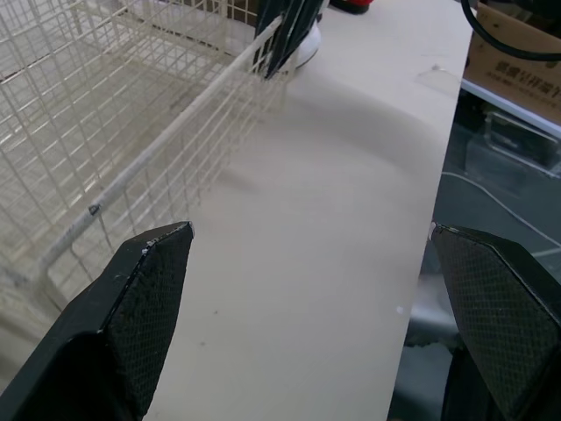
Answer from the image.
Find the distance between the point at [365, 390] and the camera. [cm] 21.3 centimeters
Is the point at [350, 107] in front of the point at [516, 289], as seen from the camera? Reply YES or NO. NO
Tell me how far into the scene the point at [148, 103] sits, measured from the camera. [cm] 30.9 centimeters
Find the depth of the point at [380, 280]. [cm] 26.0 centimeters
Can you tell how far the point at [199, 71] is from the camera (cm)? 34.3 centimeters
